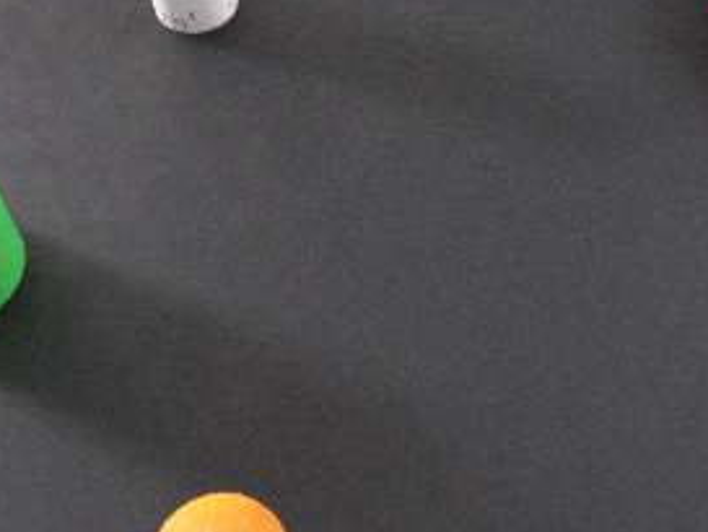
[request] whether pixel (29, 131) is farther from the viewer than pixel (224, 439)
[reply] Yes.
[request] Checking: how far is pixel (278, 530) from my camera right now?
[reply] 23.6 inches.
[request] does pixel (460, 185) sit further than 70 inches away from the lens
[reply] No.
